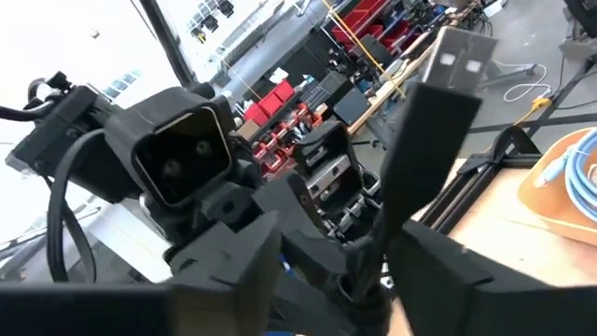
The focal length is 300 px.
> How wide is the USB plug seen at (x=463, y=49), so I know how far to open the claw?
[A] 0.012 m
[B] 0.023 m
A
